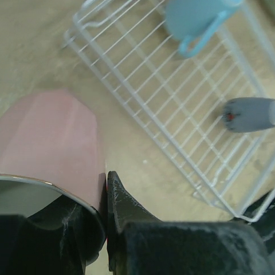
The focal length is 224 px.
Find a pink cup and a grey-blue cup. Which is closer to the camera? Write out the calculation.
Pink cup: pixel (40, 148), depth ~ 10.6 cm
Grey-blue cup: pixel (249, 114), depth ~ 38.8 cm
Comparison: 10.6 < 38.8
Closer to the camera: pink cup
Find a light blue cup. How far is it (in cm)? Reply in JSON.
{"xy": [195, 20], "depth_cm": 33.6}
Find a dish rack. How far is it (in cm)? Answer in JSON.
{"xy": [155, 97], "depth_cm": 43.2}
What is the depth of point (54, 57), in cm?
35.9
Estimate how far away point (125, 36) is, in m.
0.404
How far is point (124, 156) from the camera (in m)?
0.411
